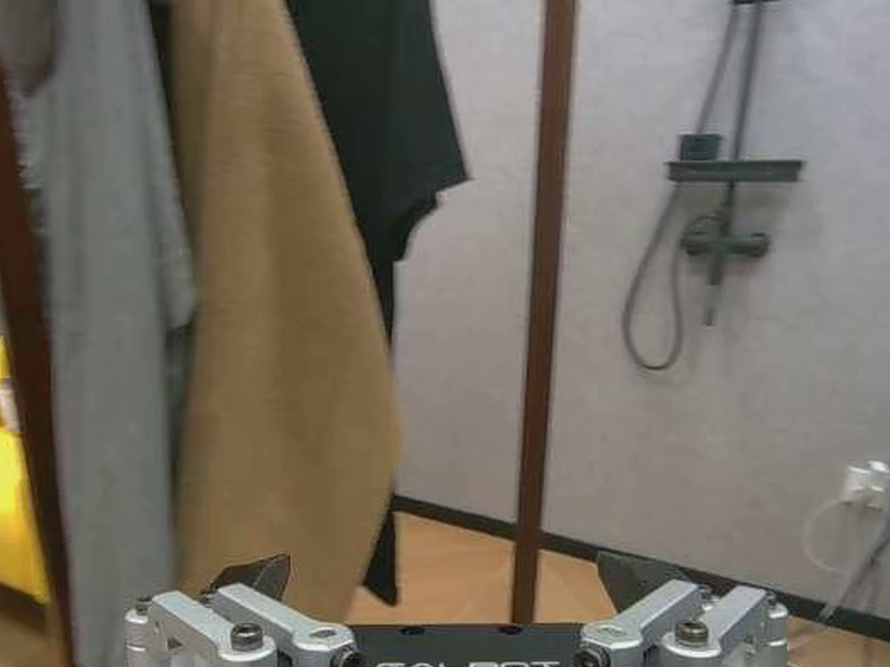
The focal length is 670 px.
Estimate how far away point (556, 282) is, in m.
1.038
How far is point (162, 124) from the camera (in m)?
0.423
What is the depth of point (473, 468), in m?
2.102
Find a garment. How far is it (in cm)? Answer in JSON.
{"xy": [291, 429], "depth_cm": 49.5}
